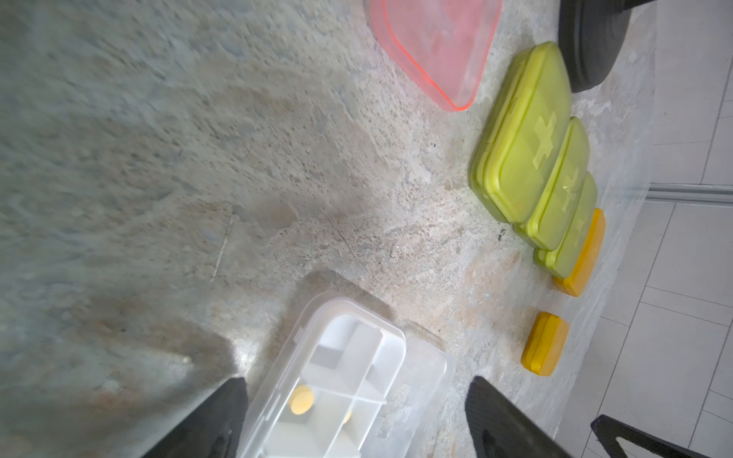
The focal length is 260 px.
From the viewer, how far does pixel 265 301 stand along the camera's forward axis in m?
0.10

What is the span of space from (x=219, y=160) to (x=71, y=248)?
4.2 cm

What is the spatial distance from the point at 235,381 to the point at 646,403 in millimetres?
794

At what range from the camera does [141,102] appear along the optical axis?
0.223 feet

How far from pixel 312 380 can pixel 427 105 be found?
0.442 feet

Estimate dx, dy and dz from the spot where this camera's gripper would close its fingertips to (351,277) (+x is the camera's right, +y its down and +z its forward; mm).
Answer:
(-3, -34, 28)

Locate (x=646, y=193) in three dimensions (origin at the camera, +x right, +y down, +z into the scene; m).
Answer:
(0.639, -0.099, 0.562)

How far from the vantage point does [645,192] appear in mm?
554

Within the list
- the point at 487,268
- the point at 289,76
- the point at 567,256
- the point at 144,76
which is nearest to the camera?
the point at 144,76

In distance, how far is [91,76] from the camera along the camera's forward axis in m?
0.06

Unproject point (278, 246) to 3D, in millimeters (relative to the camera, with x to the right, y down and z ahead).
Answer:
(-30, 2, 99)

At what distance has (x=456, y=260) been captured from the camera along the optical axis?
0.17m

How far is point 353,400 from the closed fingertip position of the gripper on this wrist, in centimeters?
3.1

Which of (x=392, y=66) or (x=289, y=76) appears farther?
(x=392, y=66)

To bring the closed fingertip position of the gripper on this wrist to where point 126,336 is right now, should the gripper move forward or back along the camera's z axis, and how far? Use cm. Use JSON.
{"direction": "back", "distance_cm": 1.9}

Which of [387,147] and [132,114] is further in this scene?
[387,147]

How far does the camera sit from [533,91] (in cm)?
15.2

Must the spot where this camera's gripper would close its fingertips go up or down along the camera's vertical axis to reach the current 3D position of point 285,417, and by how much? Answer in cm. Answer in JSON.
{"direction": "down", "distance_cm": 2.4}

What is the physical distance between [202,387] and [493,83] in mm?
210

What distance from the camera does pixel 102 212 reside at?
0.07 m

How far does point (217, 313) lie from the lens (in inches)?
3.56

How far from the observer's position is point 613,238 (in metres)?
0.47

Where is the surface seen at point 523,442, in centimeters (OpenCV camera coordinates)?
(4.3, 4.8, 6.6)

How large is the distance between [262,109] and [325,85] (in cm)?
2.6

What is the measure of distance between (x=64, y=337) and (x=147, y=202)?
0.131ft

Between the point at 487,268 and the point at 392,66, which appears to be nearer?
the point at 392,66

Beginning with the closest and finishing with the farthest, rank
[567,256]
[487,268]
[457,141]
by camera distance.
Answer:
[457,141]
[487,268]
[567,256]
